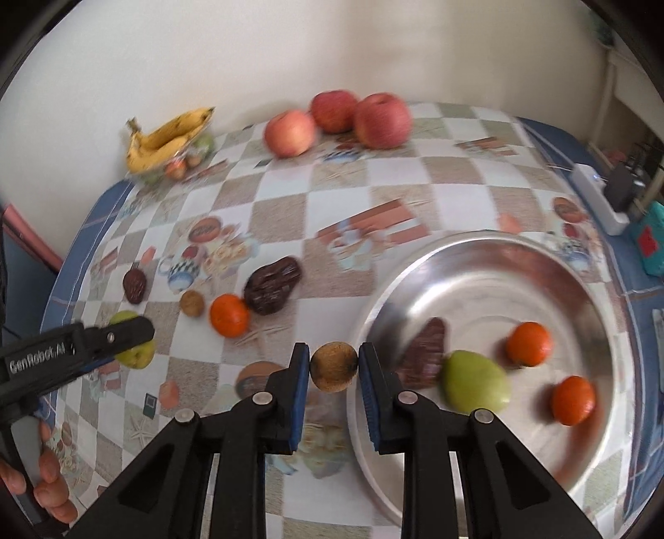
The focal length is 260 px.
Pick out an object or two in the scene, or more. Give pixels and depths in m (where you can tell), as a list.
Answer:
- dark avocado (425, 353): 0.150 m
- white power strip (598, 199)
- small brown kiwi (334, 366): 0.115 m
- green mango (475, 381): 0.130 m
- metal plate (490, 257): 0.181 m

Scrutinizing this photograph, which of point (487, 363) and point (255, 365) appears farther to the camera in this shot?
point (255, 365)

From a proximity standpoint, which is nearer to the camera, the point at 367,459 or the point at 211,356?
the point at 367,459

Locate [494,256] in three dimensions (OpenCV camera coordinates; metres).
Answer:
(0.136, -0.024, 0.180)

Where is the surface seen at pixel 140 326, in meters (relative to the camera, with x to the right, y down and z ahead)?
(-0.126, 0.027, 0.133)

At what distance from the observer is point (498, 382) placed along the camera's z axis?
0.125 meters

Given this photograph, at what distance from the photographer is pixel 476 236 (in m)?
0.177

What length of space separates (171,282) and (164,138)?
11.80 inches

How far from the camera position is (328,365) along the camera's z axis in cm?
11.5

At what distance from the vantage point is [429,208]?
0.756 ft

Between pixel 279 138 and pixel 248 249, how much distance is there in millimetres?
160

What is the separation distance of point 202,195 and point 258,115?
223 mm

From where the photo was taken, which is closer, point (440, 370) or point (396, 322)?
point (440, 370)

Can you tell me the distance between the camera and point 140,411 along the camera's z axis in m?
0.187

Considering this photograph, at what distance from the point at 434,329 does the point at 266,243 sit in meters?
0.180

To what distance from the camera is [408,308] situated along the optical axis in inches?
7.28

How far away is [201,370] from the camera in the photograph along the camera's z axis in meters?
0.201

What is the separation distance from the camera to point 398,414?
72mm
